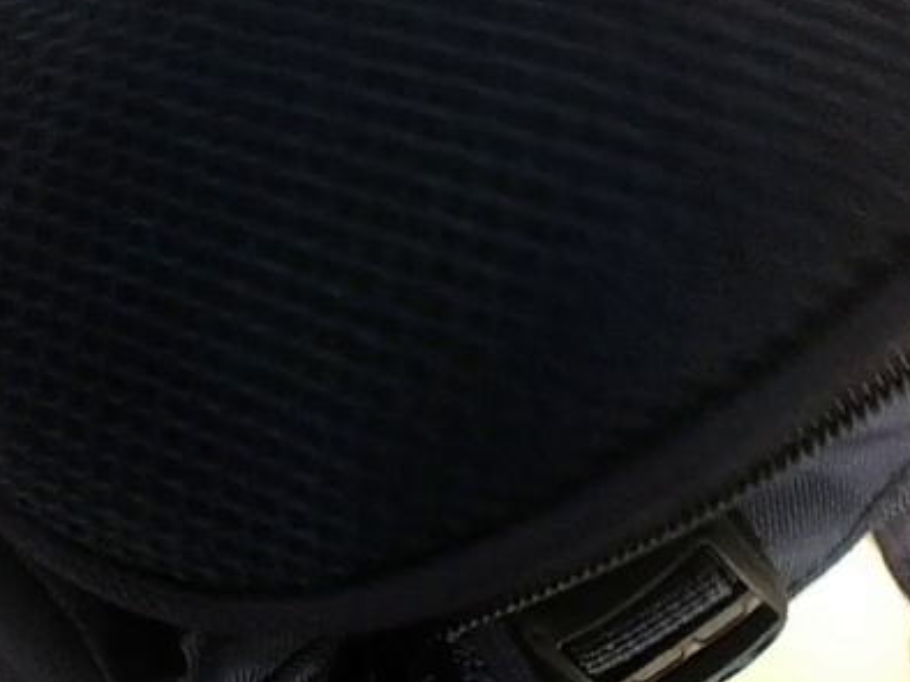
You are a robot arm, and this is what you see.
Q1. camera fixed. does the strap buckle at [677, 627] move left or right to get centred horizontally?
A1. left

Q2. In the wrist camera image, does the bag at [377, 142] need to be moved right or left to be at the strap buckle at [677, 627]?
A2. right

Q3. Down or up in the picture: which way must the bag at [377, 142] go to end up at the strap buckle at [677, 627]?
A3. down

